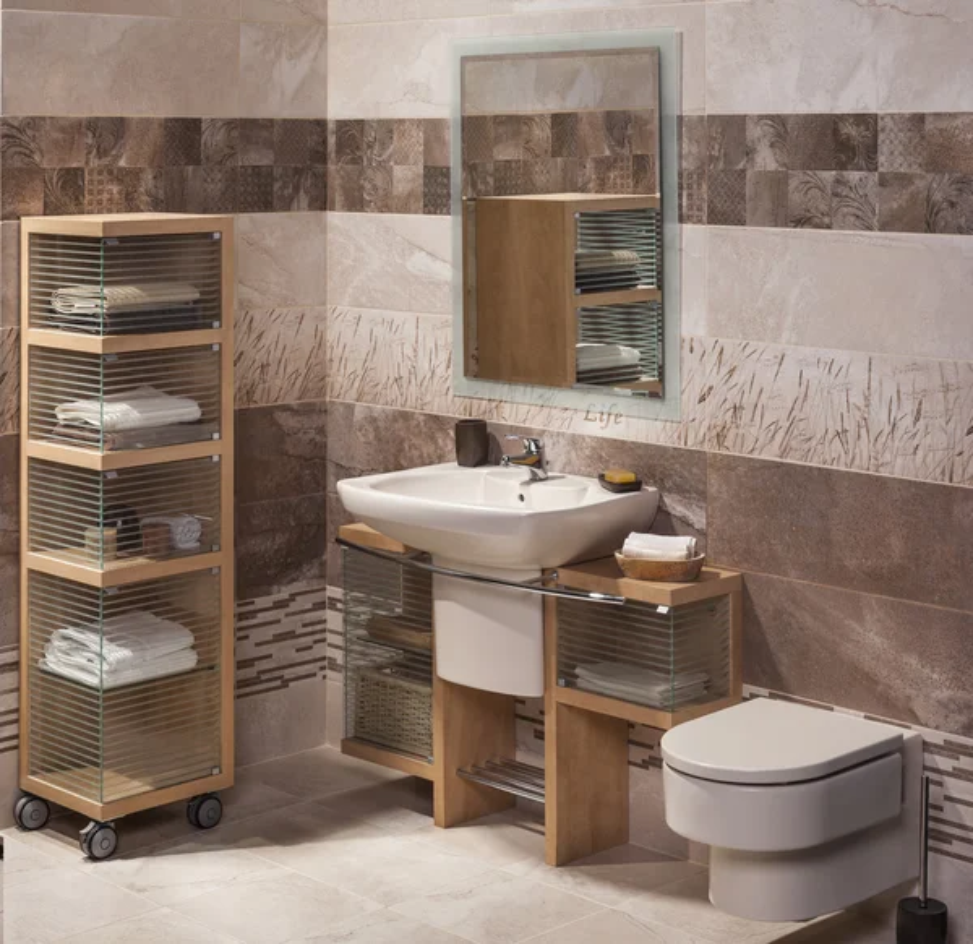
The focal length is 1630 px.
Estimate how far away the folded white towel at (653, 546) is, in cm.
387.5
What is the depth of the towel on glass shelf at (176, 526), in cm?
430.9
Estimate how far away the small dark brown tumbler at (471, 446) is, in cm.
446.5
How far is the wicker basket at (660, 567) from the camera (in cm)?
385.4
